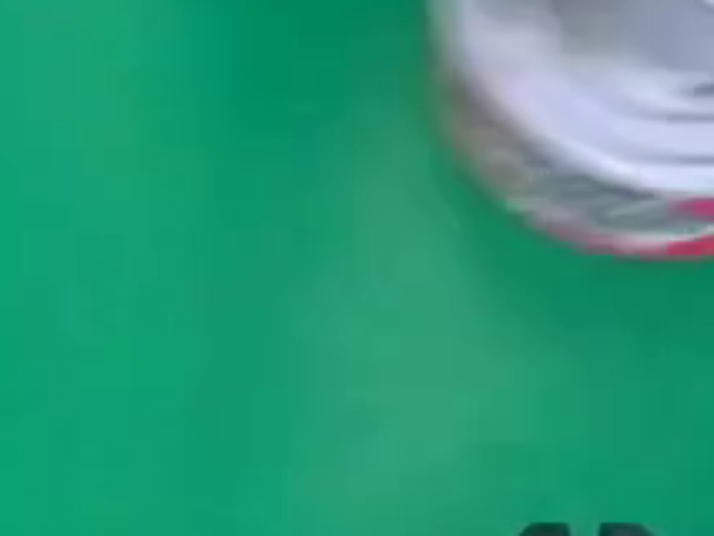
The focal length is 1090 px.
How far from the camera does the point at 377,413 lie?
20.3 cm

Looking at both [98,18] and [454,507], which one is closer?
[454,507]

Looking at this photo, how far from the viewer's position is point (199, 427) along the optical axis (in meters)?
0.205

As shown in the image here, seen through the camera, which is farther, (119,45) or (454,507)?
(119,45)

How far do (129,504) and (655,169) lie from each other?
0.365 ft

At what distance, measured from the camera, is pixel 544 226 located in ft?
0.691

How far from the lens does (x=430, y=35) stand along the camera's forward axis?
23.1 cm

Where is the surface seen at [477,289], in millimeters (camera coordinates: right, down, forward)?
(23, 4, 210)

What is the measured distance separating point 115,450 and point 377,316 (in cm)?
5.4

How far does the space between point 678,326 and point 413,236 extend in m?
0.054

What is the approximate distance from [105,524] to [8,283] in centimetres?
5.1

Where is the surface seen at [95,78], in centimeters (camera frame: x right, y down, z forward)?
(-5.1, -3.7, 23.3)

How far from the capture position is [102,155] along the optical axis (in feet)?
0.743

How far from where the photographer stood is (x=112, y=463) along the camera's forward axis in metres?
0.204

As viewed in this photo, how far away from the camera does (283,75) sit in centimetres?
23.0

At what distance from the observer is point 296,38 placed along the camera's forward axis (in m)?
0.233

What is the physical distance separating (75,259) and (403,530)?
3.22 inches

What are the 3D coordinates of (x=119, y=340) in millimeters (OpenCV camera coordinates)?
(-44, 14, 212)

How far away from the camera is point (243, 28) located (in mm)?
235
